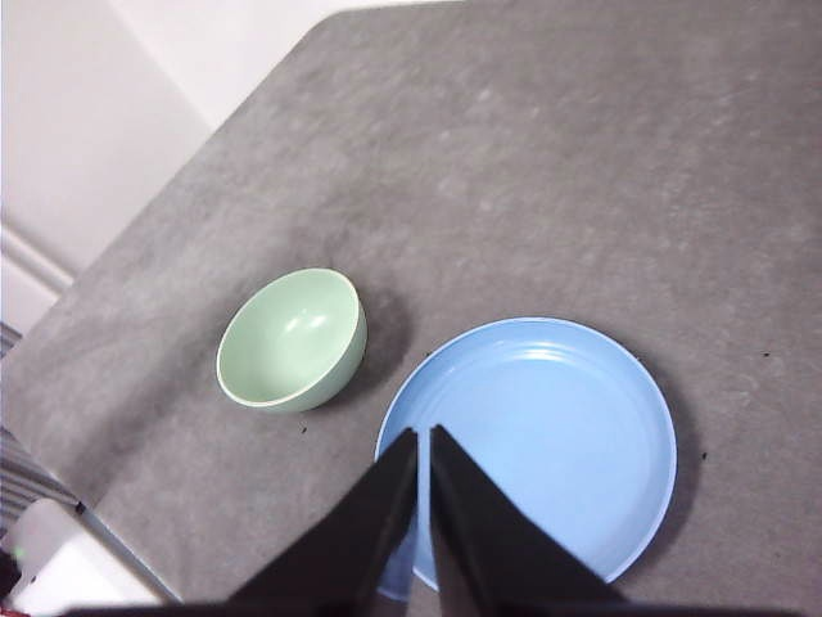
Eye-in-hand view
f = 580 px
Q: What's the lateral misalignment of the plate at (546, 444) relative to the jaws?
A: Best guess: 8.6 centimeters right.
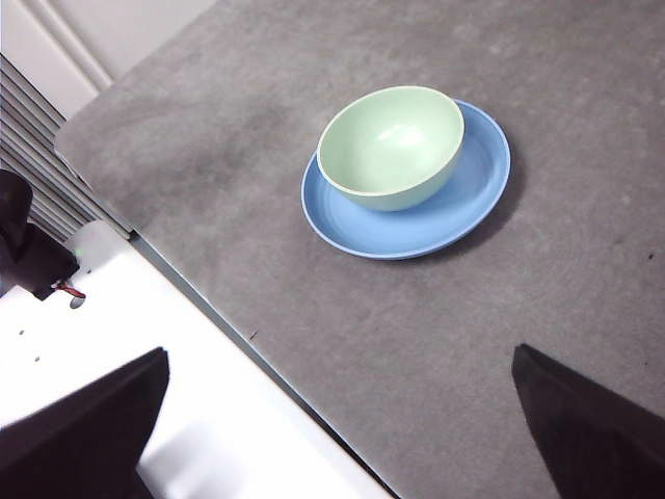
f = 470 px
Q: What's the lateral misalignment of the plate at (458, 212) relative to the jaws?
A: Best guess: 10.6 centimeters right.
